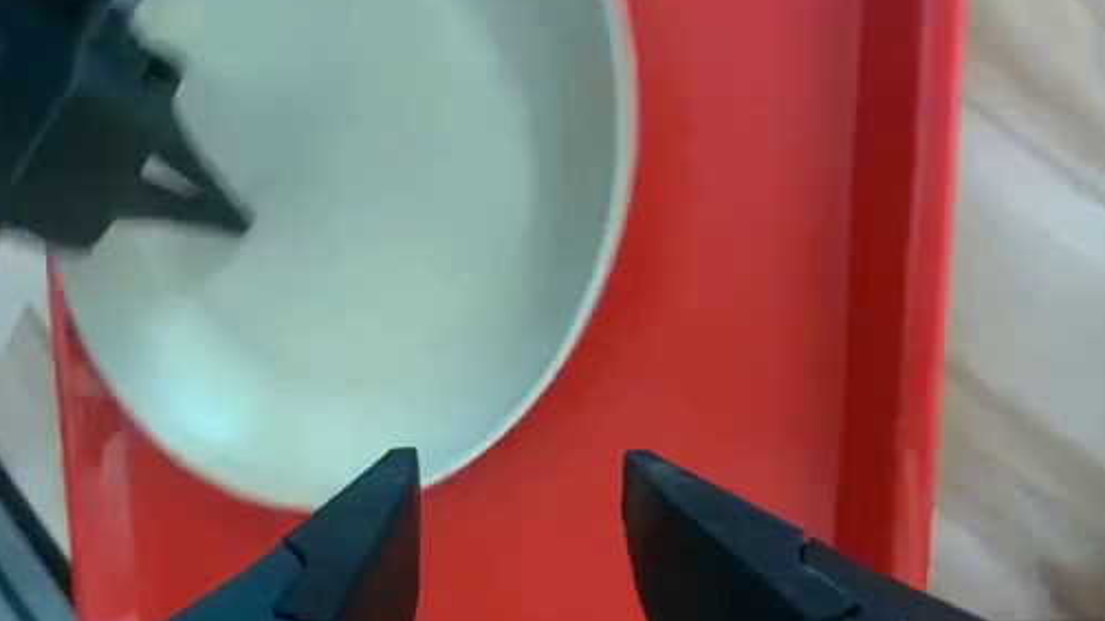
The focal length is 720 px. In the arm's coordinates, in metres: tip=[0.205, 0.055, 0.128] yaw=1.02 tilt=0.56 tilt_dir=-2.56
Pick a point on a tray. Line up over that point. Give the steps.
Tray: at (751, 371)
Going straight down, the gripper lands at: (712, 364)
Gap right in the picture ≈ 0.012 m
Gap up in the picture ≈ -0.001 m
Picture right, in the arm's axes = (cos(yaw), sin(yaw)) = (cos(1.02), sin(1.02)) = (0.523, 0.852)
Picture up, in the arm's axes = (-sin(yaw), cos(yaw)) = (-0.852, 0.523)
Move = gap right × picture right + gap up × picture up = 0.012 × (0.523, 0.852) + (-0.001) × (-0.852, 0.523) = (0.007, 0.010) m
Target = tip + move = (0.205, 0.055) + (0.007, 0.010) = (0.212, 0.065) m
Length of the move = √(0.007² + 0.010²) = 0.012 m
Lined up to begin with (within 0.02 m)? 0.012 < 0.02, so yes
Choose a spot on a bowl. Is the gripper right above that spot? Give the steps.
Bowl: at (410, 91)
Going straight down, the gripper lands at: (712, 364)
Gap right in the picture ≈ -0.106 m
Gap up in the picture ≈ 0.093 m
Picture right, in the arm's axes = (cos(yaw), sin(yaw)) = (cos(1.02), sin(1.02)) = (0.523, 0.852)
Picture up, in the arm's axes = (-sin(yaw), cos(yaw)) = (-0.852, 0.523)
Move = gap right × picture right + gap up × picture up = -0.106 × (0.523, 0.852) + 0.093 × (-0.852, 0.523) = (-0.135, -0.042) m
Target = tip + move = (0.205, 0.055) + (-0.135, -0.042) = (0.070, 0.013) m
Length of the move = √((-0.135)² + (-0.042)²) = 0.141 m
Lined up (within 0.02 m)? 0.141 ≥ 0.02, so no
